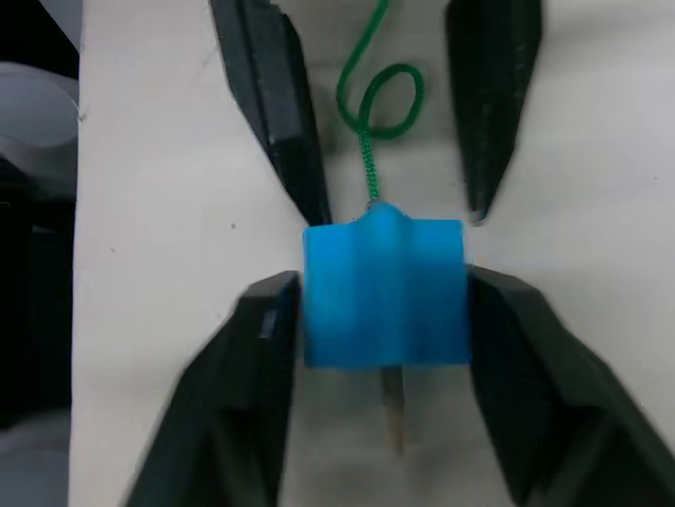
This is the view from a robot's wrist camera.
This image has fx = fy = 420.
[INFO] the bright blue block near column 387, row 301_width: 3.3 cm
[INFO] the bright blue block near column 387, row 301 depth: 8.0 cm
